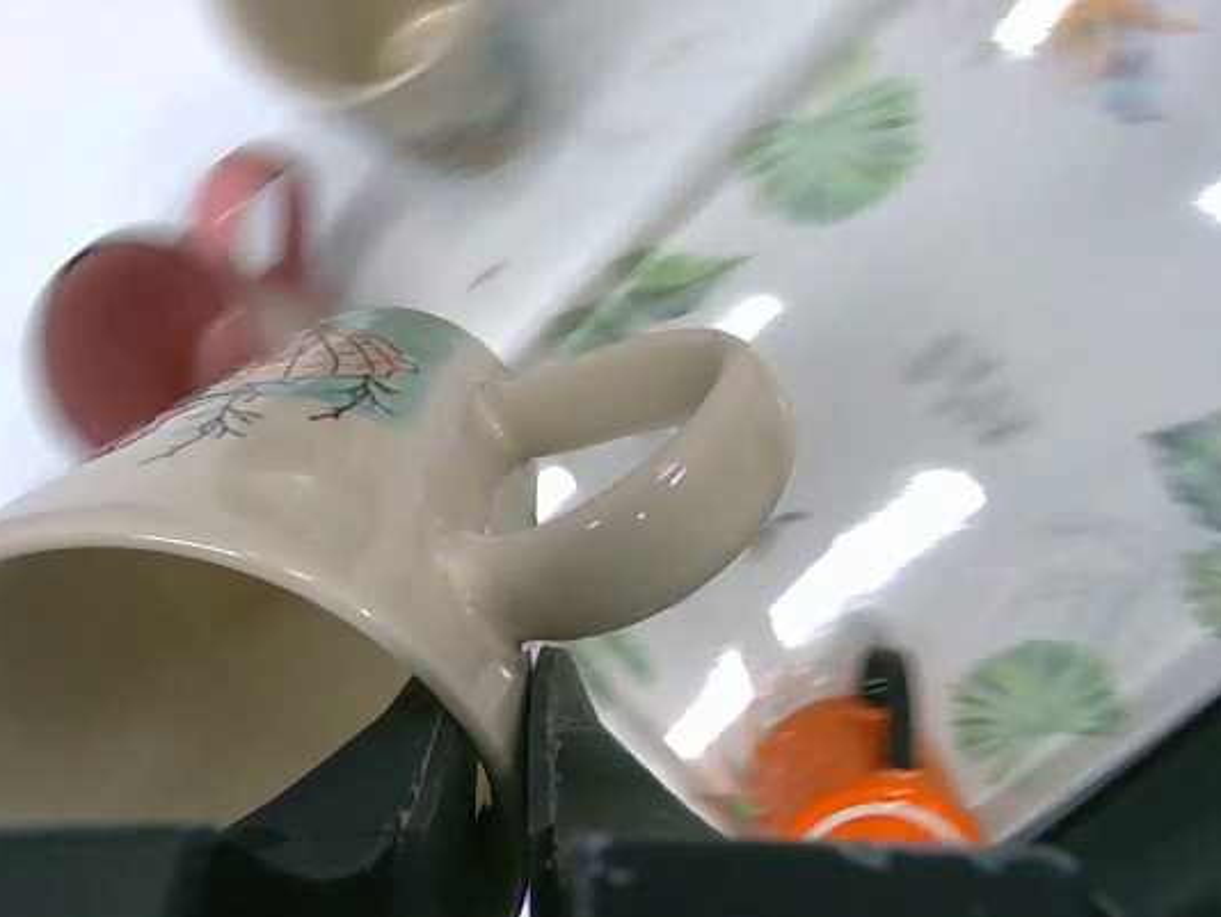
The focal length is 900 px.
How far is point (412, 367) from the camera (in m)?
0.159
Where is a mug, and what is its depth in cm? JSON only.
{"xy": [152, 314], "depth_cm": 35.6}
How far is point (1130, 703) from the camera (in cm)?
38.9
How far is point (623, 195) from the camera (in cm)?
39.7
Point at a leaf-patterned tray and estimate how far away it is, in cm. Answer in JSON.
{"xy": [988, 245], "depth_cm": 36.9}
